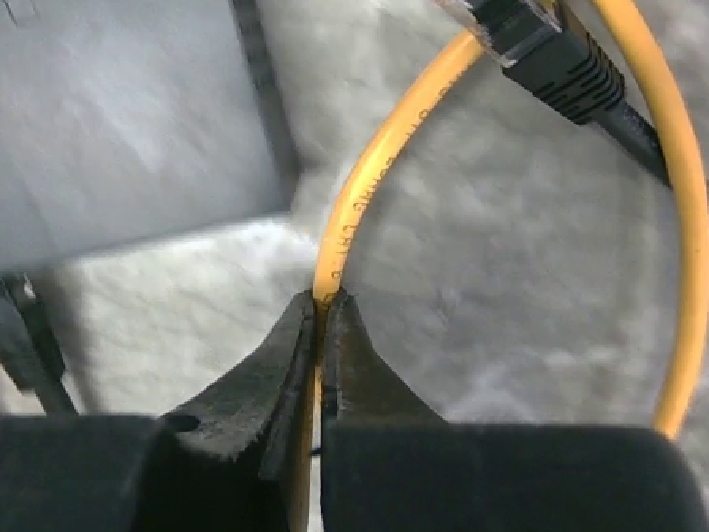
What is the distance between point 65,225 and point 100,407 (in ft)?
0.225

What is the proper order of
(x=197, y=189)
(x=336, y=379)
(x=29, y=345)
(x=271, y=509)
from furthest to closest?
(x=29, y=345)
(x=197, y=189)
(x=336, y=379)
(x=271, y=509)

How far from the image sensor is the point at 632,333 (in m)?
0.154

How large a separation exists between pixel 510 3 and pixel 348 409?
68 mm

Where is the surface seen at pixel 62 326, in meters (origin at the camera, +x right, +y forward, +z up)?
(-0.075, 0.158, -0.015)

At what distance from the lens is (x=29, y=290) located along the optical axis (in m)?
0.141

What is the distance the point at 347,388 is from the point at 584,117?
70mm

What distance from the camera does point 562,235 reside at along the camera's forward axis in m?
0.144

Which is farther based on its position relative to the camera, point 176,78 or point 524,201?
point 524,201

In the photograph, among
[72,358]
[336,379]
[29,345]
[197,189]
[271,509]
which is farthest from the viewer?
[72,358]

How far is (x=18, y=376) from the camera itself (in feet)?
0.466

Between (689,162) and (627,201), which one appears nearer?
(689,162)

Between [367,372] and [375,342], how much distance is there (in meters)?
0.061

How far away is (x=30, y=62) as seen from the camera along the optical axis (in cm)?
10.7

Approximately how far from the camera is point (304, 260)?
0.488ft

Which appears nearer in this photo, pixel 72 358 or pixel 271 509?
pixel 271 509

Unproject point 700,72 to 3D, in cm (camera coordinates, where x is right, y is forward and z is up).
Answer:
(7.2, 12.8, 4.1)

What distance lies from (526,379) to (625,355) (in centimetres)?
2.5

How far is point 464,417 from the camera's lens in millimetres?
166

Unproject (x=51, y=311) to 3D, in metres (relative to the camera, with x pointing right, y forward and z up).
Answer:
(-0.077, 0.157, -0.011)

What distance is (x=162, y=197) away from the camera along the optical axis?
115mm

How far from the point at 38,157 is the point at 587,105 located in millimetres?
103

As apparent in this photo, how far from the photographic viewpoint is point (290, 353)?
4.11 inches
